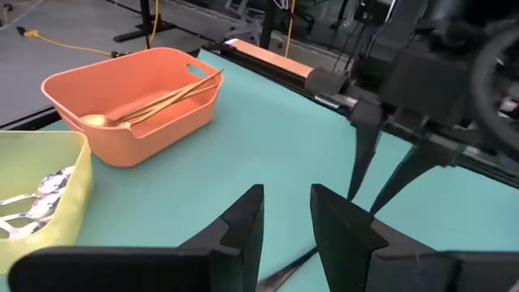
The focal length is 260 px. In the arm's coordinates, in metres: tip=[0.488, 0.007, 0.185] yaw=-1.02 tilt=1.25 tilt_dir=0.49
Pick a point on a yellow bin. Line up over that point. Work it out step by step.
Yellow bin: at (38, 153)
Going straight down, the gripper lands: below the picture
Error right in the picture ≈ -0.231 m
Error up in the picture ≈ 0.143 m
Picture right, in the arm's axes = (cos(yaw), sin(yaw)) = (cos(-1.02), sin(-1.02)) = (0.523, -0.852)
Picture up, in the arm's axes = (-sin(yaw), cos(yaw)) = (0.852, 0.523)
Move = error right * picture right + error up * picture up = -0.231 * (0.523, -0.852) + 0.143 * (0.852, 0.523) = (0.001, 0.272) m
New position = tip + move = (0.488, 0.007) + (0.001, 0.272) = (0.489, 0.279) m
Distance to move = sqrt(0.001^2 + 0.272^2) = 0.272 m
Already lined up (within 0.02 m)? 0.272 >= 0.02, so no
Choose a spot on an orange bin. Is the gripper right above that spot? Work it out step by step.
Orange bin: at (110, 86)
Going straight down, the gripper lands: below the picture
Error right in the picture ≈ -0.215 m
Error up in the picture ≈ 0.286 m
Picture right, in the arm's axes = (cos(yaw), sin(yaw)) = (cos(-1.02), sin(-1.02)) = (0.523, -0.852)
Picture up, in the arm's axes = (-sin(yaw), cos(yaw)) = (0.852, 0.523)
Move = error right * picture right + error up * picture up = -0.215 * (0.523, -0.852) + 0.286 * (0.852, 0.523) = (0.131, 0.333) m
New position = tip + move = (0.488, 0.007) + (0.131, 0.333) = (0.619, 0.340) m
Distance to move = sqrt(0.131^2 + 0.333^2) = 0.358 m
Lined up (within 0.02 m)? 0.358 >= 0.02, so no
